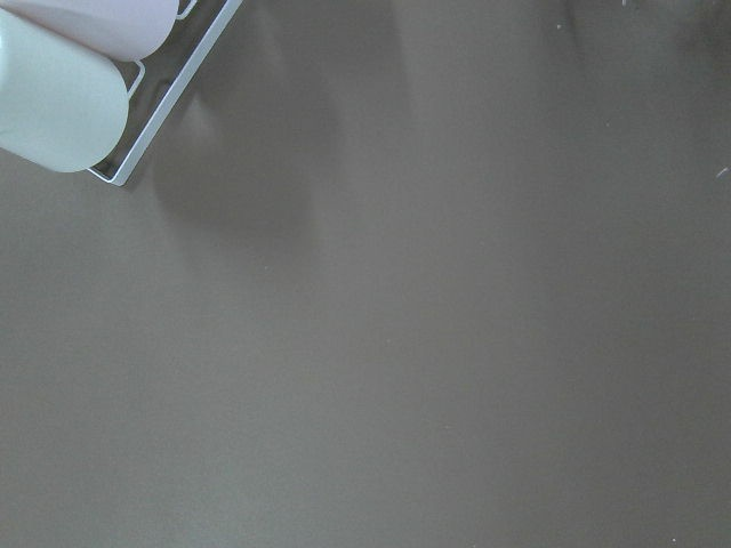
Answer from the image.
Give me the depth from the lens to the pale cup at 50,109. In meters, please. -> 0.272
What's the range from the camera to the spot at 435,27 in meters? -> 0.379
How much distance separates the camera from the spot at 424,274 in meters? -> 0.377
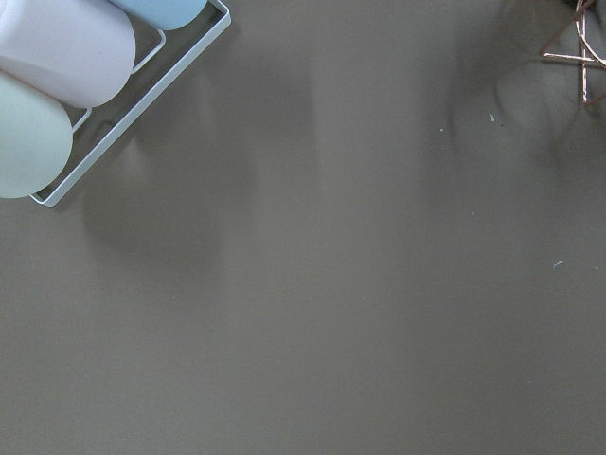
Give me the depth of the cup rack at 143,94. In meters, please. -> 0.381
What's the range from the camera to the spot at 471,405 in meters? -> 0.356
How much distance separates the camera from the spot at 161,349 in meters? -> 0.356
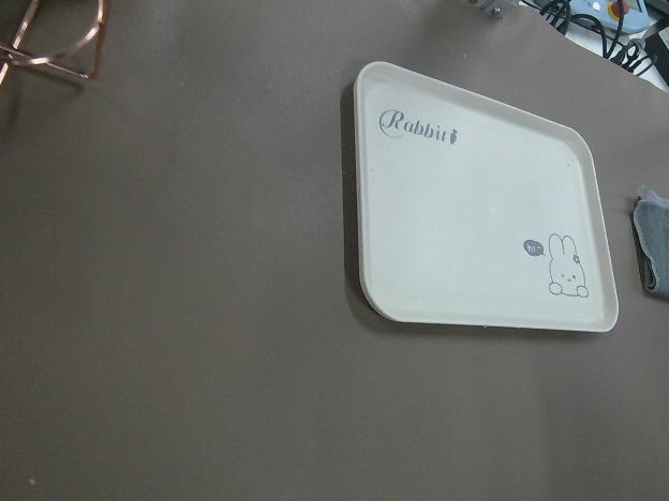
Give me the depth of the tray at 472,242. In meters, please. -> 0.435
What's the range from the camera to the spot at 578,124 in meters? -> 0.571
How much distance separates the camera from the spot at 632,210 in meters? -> 0.585
